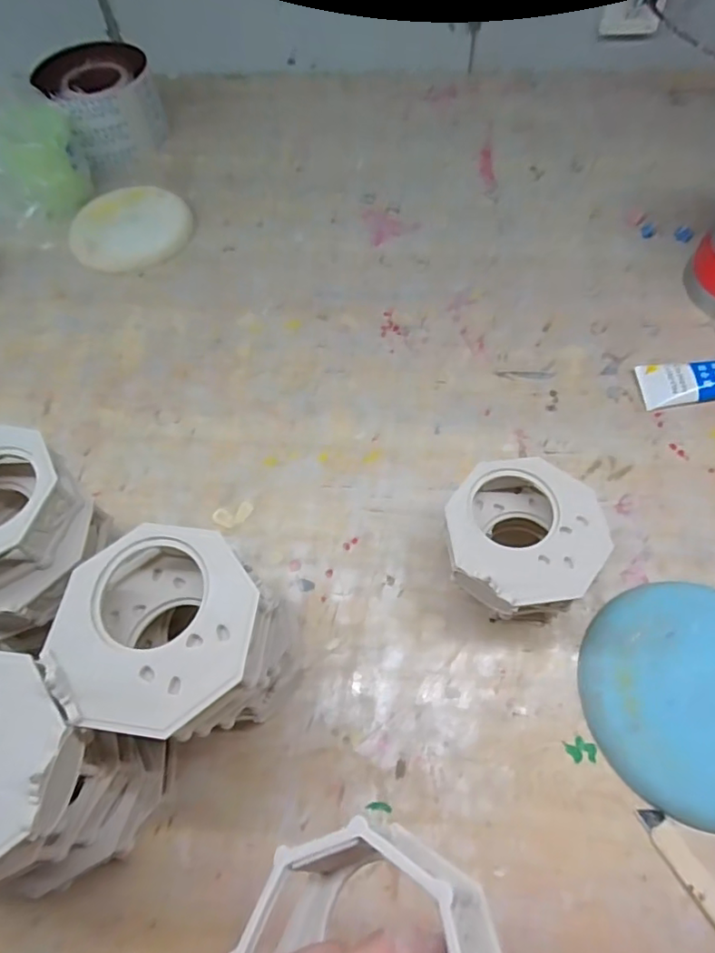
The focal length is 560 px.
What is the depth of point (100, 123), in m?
0.76
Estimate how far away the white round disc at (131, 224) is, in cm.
75.5
